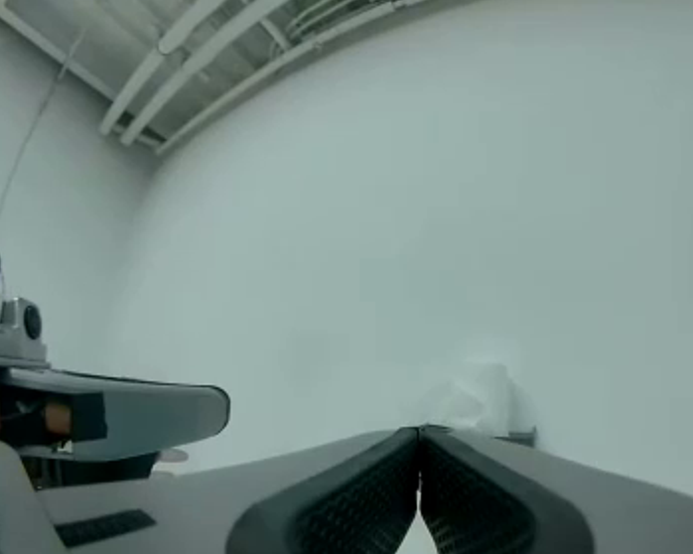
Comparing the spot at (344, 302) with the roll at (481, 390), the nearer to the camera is the roll at (481, 390).
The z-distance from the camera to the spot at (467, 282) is forty-eight centimetres.
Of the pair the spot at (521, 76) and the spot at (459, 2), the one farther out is the spot at (459, 2).
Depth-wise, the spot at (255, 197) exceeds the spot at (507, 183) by fifty-one centimetres.
